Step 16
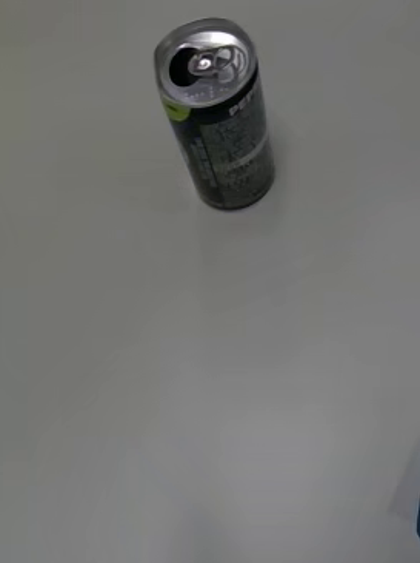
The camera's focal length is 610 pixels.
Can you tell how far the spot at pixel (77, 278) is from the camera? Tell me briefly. The spot at pixel (77, 278) sits 39.2 centimeters from the camera.
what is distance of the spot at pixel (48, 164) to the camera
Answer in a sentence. The distance between the camera and the spot at pixel (48, 164) comes out to 43.2 centimeters.
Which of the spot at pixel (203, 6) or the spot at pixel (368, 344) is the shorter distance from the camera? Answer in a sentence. Between the spot at pixel (203, 6) and the spot at pixel (368, 344), the lens is nearest to the spot at pixel (368, 344).
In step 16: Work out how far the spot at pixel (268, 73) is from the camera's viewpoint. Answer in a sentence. The estimated depth of the spot at pixel (268, 73) from the camera is 42.4 centimeters.
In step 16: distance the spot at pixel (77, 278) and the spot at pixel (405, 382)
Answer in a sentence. Between the spot at pixel (77, 278) and the spot at pixel (405, 382), the distance is 21.1 centimeters.
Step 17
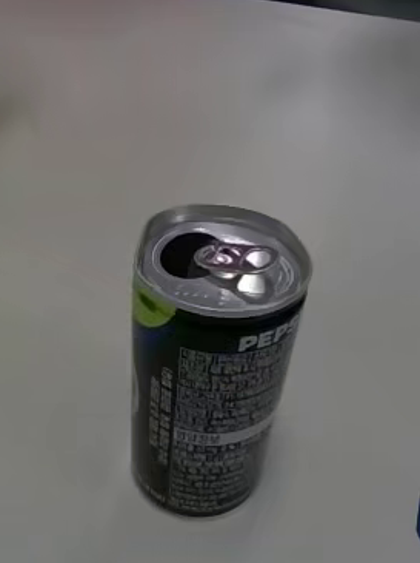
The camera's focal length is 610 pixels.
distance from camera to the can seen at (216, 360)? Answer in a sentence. The depth at the can seen at (216, 360) is 16.8 centimeters.
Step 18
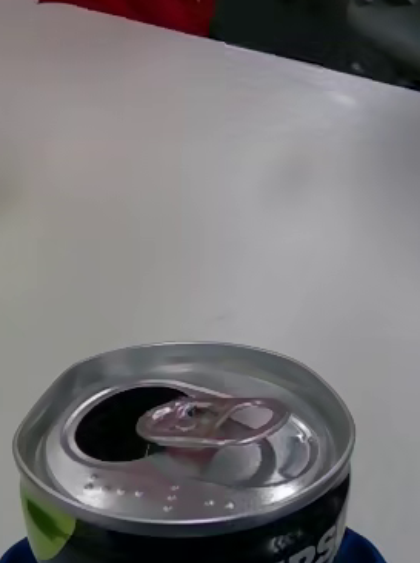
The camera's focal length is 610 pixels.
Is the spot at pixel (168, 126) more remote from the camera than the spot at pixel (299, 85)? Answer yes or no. No.
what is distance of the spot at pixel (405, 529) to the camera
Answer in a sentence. The spot at pixel (405, 529) is at a depth of 27.4 centimeters.
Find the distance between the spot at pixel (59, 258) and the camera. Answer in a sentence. Looking through the camera, the spot at pixel (59, 258) is about 39.2 centimeters away.
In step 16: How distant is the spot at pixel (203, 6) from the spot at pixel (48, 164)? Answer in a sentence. The Euclidean distance from the spot at pixel (48, 164) to the spot at pixel (203, 6) measures 16.1 centimeters.
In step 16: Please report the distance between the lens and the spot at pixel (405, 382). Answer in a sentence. The camera sees the spot at pixel (405, 382) at a depth of 32.7 centimeters.
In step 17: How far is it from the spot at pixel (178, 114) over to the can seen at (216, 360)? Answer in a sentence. The 3D distance between the spot at pixel (178, 114) and the can seen at (216, 360) comes to 37.0 centimeters.
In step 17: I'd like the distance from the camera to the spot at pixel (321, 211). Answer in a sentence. The estimated depth of the spot at pixel (321, 211) from the camera is 40.3 centimeters.
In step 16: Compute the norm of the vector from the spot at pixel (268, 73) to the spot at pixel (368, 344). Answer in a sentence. The spot at pixel (368, 344) lies at a distance from the spot at pixel (268, 73) of about 20.1 centimeters.
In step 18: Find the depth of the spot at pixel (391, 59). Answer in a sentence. The distance between the lens and the spot at pixel (391, 59) is 217.8 centimeters.
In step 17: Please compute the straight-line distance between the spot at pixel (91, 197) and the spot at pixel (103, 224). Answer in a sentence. The estimated distance from the spot at pixel (103, 224) to the spot at pixel (91, 197) is 3.0 centimeters.
